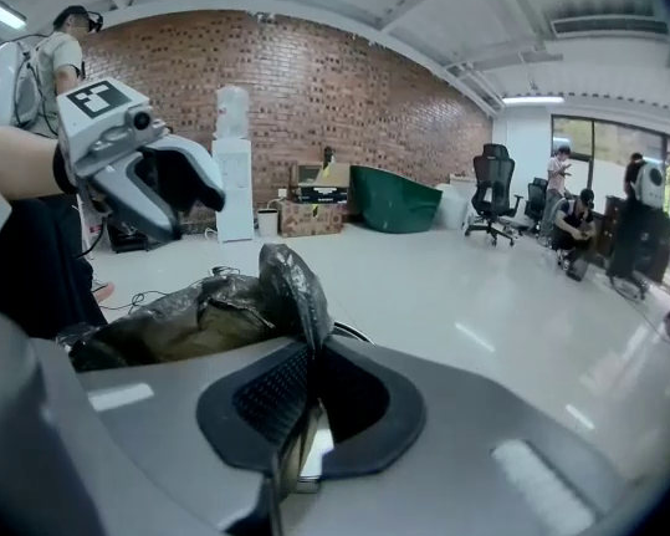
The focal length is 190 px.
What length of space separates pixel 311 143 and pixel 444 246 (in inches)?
68.00

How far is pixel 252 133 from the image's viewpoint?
1.433 meters

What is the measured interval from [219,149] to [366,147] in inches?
65.33

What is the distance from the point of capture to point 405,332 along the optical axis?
71.8 centimetres

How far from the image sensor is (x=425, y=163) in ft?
8.156

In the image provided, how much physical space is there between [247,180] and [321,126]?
3.514 feet

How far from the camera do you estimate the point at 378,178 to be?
5.401ft

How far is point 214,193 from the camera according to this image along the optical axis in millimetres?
137

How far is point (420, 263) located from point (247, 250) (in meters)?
1.291

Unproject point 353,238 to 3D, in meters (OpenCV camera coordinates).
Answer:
(0.180, -0.283, 1.776)

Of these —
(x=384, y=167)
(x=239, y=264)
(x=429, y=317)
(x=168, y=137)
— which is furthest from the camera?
(x=384, y=167)

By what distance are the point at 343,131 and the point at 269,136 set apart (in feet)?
2.783

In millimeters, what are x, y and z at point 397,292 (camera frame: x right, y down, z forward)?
(325, 133, 974)

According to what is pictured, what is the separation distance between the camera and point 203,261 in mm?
1088

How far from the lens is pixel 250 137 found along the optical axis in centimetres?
143.8

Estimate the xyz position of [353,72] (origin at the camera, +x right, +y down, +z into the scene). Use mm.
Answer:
(277, -2223, 1492)

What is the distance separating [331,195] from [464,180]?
2513mm

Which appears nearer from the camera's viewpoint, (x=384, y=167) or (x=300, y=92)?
(x=300, y=92)

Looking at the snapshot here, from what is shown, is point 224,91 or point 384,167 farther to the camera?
point 384,167

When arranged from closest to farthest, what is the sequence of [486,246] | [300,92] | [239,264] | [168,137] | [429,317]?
[168,137] → [429,317] → [239,264] → [300,92] → [486,246]

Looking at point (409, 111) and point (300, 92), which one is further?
point (409, 111)

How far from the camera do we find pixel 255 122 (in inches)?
54.69

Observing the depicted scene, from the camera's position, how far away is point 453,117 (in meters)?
2.341
